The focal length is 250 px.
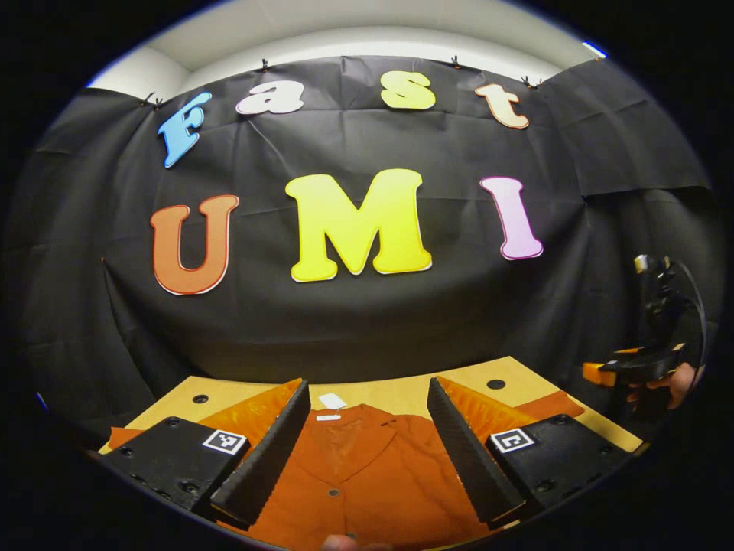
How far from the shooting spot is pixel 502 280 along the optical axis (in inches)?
24.07

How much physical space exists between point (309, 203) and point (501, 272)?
0.552 m

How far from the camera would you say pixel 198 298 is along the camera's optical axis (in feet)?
1.773

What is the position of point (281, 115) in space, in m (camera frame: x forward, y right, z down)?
(0.553, -0.259, -0.547)

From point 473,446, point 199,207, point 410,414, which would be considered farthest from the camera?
point 199,207

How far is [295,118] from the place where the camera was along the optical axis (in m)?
0.559

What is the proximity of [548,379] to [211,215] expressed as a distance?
127.2 cm

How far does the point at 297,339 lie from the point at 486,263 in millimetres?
538

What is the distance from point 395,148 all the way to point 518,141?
477 millimetres

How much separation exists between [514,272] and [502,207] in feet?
0.724

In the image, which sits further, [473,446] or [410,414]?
[410,414]

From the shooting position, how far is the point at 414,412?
18.34 inches

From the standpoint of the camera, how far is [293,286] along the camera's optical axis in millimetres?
566

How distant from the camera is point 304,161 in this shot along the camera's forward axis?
1.851ft

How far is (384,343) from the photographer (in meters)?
0.603

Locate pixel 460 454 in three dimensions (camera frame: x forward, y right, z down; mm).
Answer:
(70, 38, 83)

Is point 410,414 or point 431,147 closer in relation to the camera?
point 410,414

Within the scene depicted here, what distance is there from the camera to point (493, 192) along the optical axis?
607mm

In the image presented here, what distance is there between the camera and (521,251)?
2.015ft

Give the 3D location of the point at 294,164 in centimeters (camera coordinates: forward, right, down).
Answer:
(56.2, -19.0, -33.1)

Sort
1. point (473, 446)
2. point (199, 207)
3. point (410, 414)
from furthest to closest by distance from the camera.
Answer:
point (199, 207) → point (410, 414) → point (473, 446)

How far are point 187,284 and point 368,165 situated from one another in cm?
60.3

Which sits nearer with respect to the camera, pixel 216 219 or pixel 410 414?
pixel 410 414
